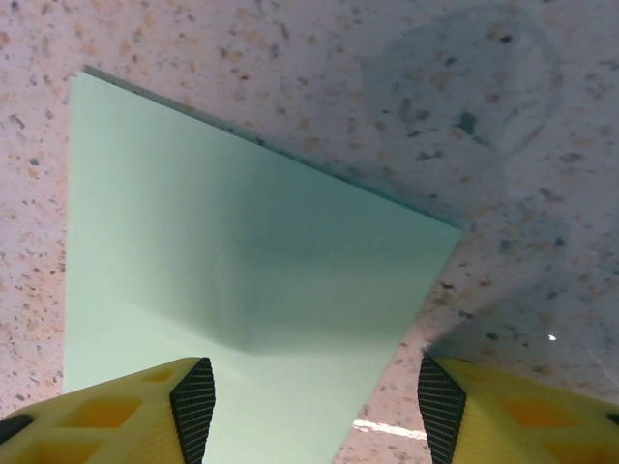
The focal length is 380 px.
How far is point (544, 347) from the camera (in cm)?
8.3
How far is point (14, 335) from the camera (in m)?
0.133
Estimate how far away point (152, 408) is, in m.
0.065
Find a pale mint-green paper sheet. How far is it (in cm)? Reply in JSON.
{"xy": [216, 248], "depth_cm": 9.6}
